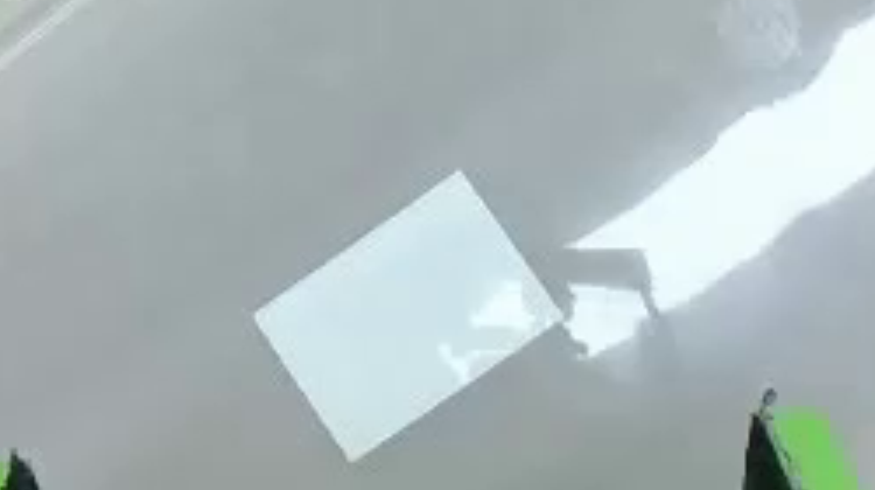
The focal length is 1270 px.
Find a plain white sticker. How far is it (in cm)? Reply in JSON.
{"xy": [435, 299], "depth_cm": 24.2}
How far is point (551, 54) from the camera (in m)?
0.245
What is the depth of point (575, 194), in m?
0.241
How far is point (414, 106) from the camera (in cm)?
24.8
